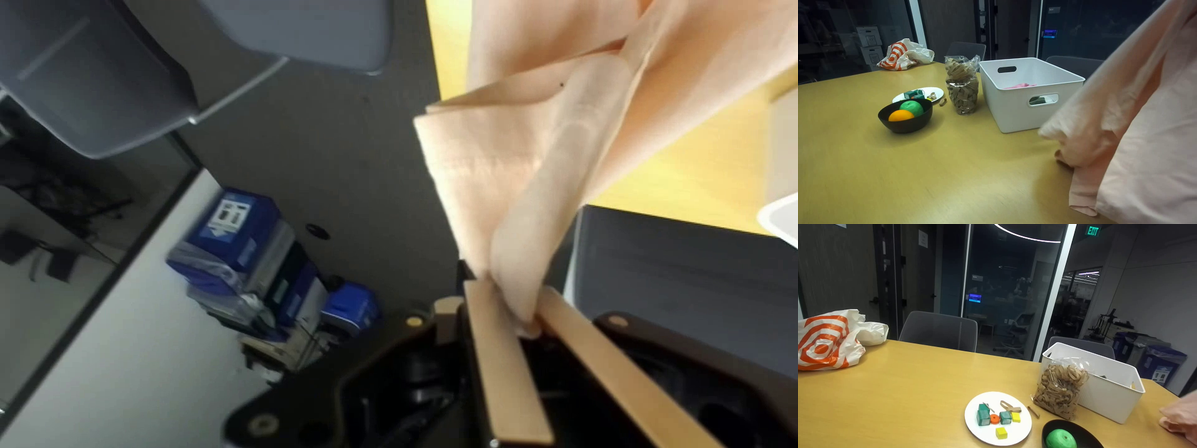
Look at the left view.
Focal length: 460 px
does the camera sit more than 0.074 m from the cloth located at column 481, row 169 yes
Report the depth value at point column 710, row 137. 0.57 m
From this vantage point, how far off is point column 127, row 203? 5.22 m
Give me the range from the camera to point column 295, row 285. 4.50 m
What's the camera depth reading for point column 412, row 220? 3.17 m
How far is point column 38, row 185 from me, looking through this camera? 4.58 m
